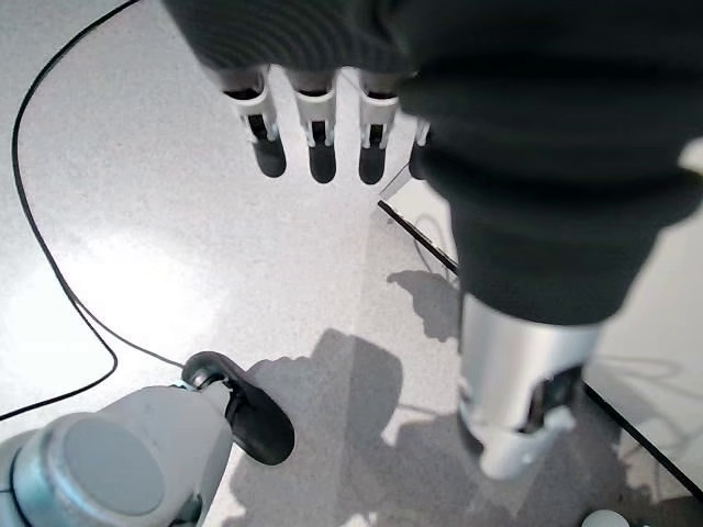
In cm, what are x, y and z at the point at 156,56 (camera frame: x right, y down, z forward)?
(-30.7, -37.8, 55.3)

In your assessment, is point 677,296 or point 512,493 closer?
point 677,296

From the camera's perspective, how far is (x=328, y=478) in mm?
478

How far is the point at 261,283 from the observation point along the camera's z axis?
515 millimetres

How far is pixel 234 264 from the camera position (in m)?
0.51

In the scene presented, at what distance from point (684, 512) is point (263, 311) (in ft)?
2.52

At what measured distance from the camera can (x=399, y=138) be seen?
62.5 cm

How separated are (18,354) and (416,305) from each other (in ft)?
1.81

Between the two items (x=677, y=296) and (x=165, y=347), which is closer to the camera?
(x=677, y=296)

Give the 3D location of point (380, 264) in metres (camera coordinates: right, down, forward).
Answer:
(0.059, -0.042, 0.560)

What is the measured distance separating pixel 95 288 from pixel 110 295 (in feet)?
0.07

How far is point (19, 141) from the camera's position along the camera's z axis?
483 millimetres

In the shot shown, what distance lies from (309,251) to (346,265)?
65 millimetres

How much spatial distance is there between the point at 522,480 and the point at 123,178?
765 millimetres

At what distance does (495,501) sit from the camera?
514 mm

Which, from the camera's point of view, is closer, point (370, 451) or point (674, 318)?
point (674, 318)

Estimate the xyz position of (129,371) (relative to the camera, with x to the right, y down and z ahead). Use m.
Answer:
(-0.290, 0.111, 0.453)

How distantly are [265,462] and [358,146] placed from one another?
525mm

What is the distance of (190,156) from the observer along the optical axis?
0.53m

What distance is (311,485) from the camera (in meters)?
0.47

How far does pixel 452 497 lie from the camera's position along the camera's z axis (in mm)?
504
